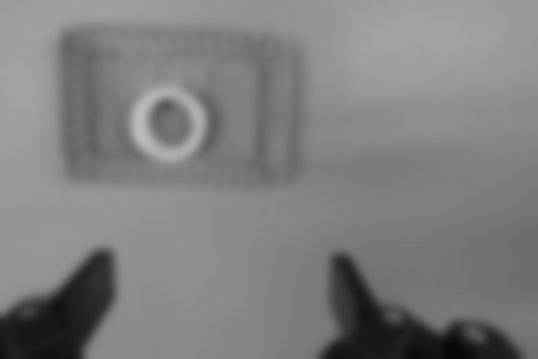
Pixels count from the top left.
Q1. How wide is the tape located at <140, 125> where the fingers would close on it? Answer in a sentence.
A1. I'd put it at 11.3 centimetres.

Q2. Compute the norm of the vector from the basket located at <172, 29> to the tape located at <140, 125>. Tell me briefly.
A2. Approximately 15.0 centimetres.

